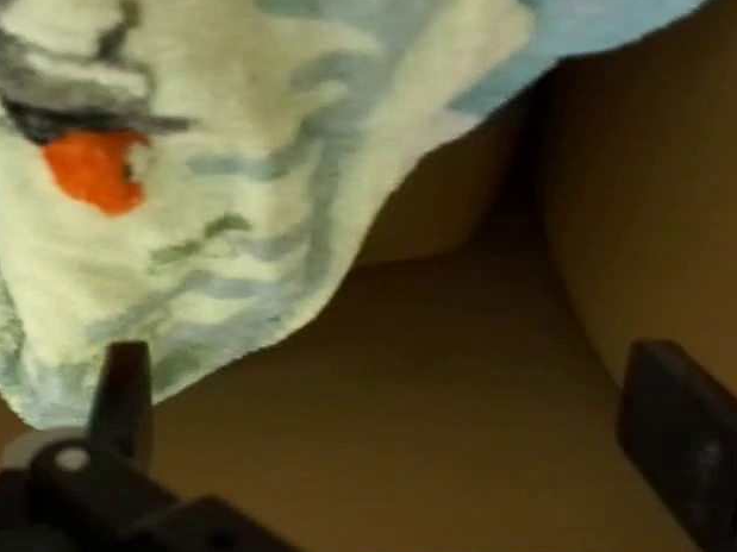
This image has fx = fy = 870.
Does point <335, 525> appear deeper in the image than the small pale greenish towel at pixel <248, 100>?
1. No
2. Yes
2
how far apart point <642, 234> and the small pale greenish towel at pixel <248, 100>
1. 11.1 inches
2. 5.5 inches
3. 22.2 inches
1
Estimate how far point <85, 331> lies from point <264, 70> in the physical scene.
1. 3.3 inches
2. 7.1 inches
1
Tell me the distance from the viewpoint to point <85, 331>.
1. 36.9 inches
2. 14.1 inches
3. 22.8 inches
4. 8.7 inches
4
What depth would a depth sensor at the camera report for point <714, 226>?
1. 10.2 inches
2. 14.7 inches
3. 4.8 inches
4. 7.0 inches
2
camera to point <83, 164> distance pls
1. 7.1 inches
2. 3.6 inches
3. 14.2 inches
1
I'd like to know which is nearer the camera: point <264, 70> or point <642, 234>.
1. point <642, 234>
2. point <264, 70>
2
